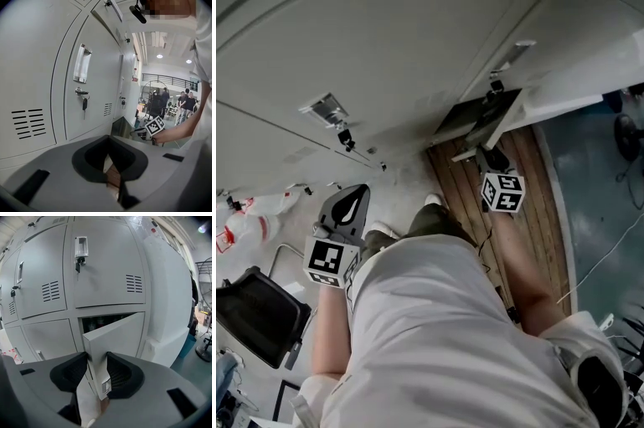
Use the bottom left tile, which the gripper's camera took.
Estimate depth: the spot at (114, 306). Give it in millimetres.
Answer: 207 millimetres
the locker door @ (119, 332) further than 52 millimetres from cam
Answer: yes
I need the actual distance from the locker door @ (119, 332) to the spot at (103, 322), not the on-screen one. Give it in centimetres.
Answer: 39.0 centimetres
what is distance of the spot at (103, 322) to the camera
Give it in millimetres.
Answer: 505 millimetres
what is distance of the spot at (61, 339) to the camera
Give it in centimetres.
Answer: 20.2 centimetres
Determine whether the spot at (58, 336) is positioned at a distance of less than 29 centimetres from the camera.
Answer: yes
